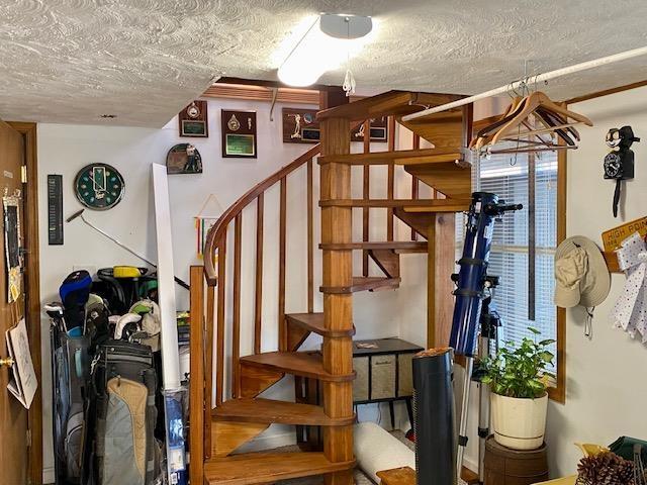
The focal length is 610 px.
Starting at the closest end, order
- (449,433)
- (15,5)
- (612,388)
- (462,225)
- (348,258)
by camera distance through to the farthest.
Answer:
1. (15,5)
2. (449,433)
3. (612,388)
4. (348,258)
5. (462,225)

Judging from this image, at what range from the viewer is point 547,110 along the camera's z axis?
216 centimetres

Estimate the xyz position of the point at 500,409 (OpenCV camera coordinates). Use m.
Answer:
(0.83, 0.79, 2.87)

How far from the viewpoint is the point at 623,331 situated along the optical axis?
2.65 meters

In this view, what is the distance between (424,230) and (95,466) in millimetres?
2123

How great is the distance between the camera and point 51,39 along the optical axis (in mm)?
1802

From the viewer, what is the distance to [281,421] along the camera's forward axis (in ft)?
10.8

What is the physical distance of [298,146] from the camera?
4082 millimetres

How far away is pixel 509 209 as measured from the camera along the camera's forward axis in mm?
2889

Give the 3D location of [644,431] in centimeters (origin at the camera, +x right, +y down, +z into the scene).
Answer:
(135, 80, 257)

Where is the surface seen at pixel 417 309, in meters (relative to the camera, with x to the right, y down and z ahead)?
(0.64, 0.46, 4.20)

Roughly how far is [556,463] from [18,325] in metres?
2.76

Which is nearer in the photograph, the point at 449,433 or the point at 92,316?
the point at 449,433

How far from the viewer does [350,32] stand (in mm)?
1632

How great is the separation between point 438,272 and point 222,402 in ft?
4.79

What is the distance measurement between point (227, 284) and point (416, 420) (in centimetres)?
225

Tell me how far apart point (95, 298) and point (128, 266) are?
1.14 ft

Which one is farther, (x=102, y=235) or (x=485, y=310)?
(x=102, y=235)

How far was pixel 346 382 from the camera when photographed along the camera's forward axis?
10.6 feet

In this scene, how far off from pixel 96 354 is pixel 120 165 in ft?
3.85

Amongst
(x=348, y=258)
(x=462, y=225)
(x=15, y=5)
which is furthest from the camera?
(x=462, y=225)

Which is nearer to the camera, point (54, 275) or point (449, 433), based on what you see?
point (449, 433)

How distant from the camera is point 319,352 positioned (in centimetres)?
388
